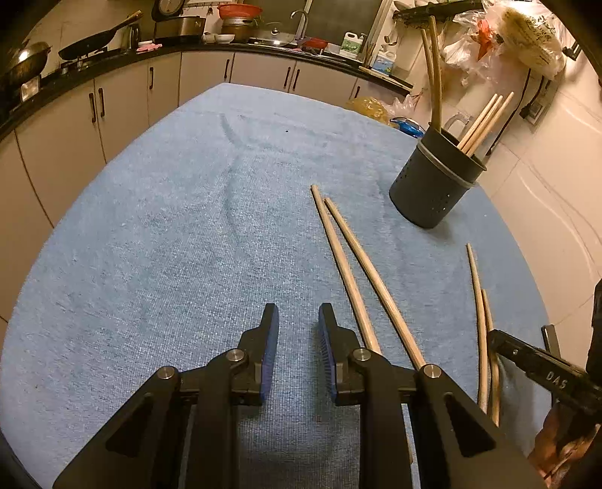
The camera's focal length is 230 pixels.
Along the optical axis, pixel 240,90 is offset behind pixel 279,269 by 0.239 m.
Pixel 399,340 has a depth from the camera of 0.143 m.
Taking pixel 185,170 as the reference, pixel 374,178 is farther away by 0.083 m.
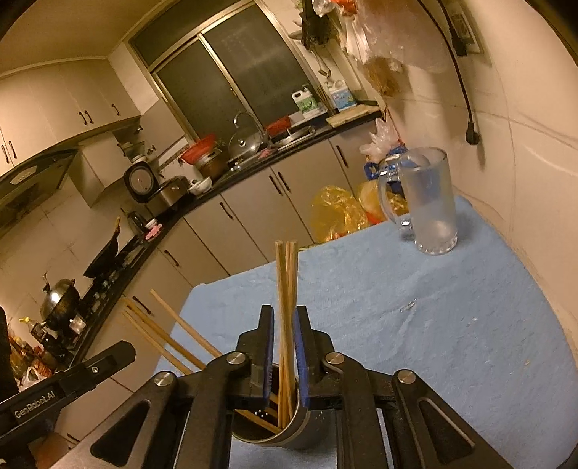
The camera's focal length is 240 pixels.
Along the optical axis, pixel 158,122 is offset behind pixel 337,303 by 1.295 m.
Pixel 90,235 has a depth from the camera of 1.227 m.
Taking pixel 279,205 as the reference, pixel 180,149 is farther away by 0.340 m.
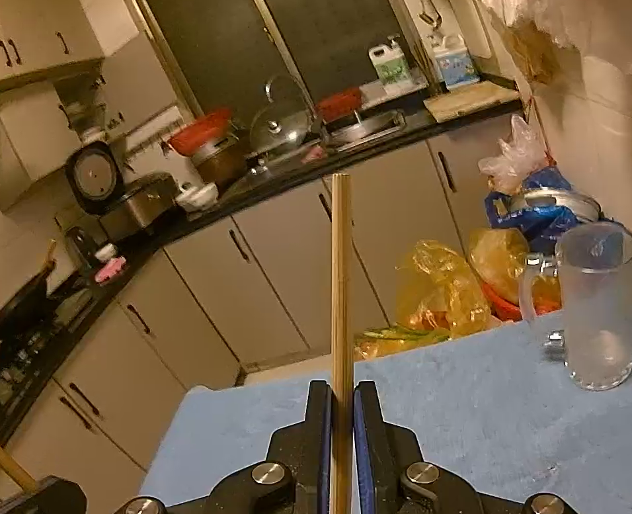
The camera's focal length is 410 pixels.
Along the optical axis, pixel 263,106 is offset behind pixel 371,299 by 0.313 m.
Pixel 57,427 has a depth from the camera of 0.879 m.
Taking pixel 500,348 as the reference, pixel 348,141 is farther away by 0.976 m.
